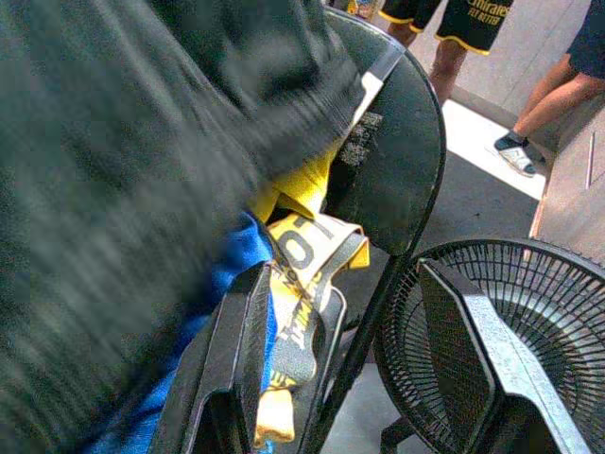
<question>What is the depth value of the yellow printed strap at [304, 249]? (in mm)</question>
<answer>Around 195 mm.</answer>
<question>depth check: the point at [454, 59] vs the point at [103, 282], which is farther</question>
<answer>The point at [454, 59].</answer>
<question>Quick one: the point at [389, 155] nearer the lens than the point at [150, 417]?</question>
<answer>No.</answer>
